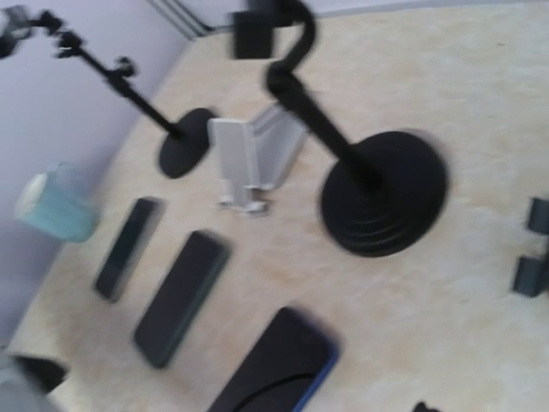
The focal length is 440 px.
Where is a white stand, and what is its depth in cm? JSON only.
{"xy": [249, 159], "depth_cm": 42.1}
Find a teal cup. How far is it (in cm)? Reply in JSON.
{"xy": [56, 206], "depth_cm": 62.8}
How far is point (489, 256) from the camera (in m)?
0.276
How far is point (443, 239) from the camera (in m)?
0.305
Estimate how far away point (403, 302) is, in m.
0.301
